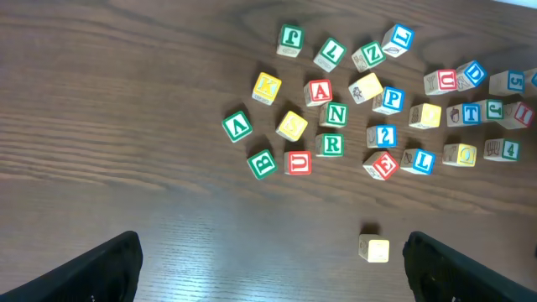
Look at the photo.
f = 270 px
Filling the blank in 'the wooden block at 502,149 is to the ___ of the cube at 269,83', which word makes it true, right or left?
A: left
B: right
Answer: B: right
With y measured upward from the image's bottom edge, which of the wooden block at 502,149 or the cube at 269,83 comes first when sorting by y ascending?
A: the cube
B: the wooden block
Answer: B: the wooden block
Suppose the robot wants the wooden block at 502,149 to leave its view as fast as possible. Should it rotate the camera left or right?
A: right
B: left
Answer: B: left
